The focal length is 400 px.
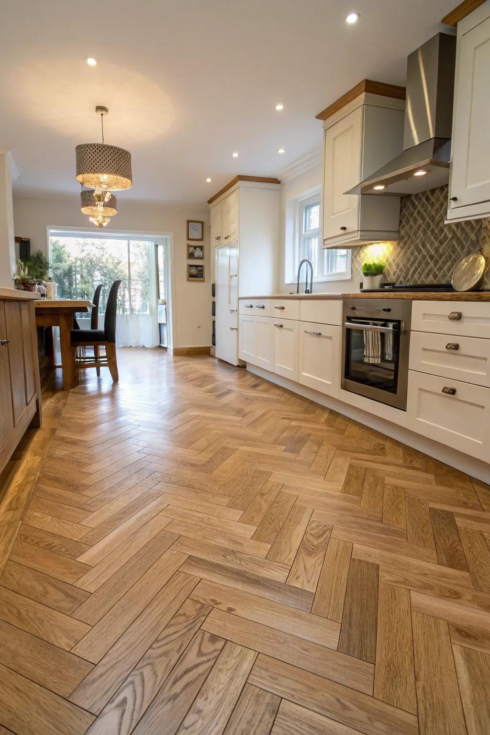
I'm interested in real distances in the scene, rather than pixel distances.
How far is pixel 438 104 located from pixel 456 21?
1.20 ft

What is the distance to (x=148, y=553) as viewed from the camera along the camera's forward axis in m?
1.29

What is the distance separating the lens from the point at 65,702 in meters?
0.81

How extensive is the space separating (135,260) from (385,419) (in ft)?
20.6

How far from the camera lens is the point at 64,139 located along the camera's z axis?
3746 mm

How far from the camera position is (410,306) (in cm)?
218

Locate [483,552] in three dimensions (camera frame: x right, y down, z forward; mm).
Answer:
(794, 615, 1339)

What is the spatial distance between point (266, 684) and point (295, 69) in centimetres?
317

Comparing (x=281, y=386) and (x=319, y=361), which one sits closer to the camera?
(x=319, y=361)

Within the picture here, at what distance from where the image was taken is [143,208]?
244 inches

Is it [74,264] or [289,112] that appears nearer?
[289,112]

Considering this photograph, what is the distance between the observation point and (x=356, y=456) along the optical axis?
2184 millimetres

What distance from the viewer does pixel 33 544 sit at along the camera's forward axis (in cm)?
135

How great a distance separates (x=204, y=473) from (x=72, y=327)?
3079 millimetres

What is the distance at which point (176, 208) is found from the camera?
20.7 feet

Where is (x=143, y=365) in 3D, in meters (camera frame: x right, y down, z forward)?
(-1.35, -0.03, 5.35)

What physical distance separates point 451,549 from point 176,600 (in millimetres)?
922

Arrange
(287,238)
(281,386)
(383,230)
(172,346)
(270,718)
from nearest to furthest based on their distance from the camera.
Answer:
(270,718) < (383,230) < (281,386) < (287,238) < (172,346)

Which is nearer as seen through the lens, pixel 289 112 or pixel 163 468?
pixel 163 468

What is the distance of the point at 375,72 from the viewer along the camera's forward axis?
105 inches

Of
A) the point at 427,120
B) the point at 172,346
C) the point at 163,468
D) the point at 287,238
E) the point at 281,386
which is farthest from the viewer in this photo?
the point at 172,346

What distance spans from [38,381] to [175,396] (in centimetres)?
117

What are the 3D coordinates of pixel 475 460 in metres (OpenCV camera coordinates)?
(1.09, 0.44, 1.91)
